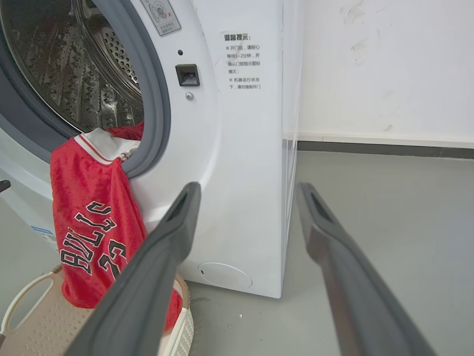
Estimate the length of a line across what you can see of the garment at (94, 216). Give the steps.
Physical size ≈ 14.7 cm
Edges: (53, 217), (140, 215)
Size in the image = √((140 − 53)² + (217 − 215)²) = 87 px
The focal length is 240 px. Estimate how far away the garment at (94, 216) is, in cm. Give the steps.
Depth = focal length × physical size ÷ size in the image = 240 × 14.7 ÷ 87 = 40.6 cm
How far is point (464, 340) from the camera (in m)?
0.428
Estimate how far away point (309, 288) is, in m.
0.540
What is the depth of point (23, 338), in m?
0.398
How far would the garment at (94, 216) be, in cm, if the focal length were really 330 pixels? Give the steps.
Depth = focal length × physical size ÷ size in the image = 330 × 14.7 ÷ 87 = 55.8 cm
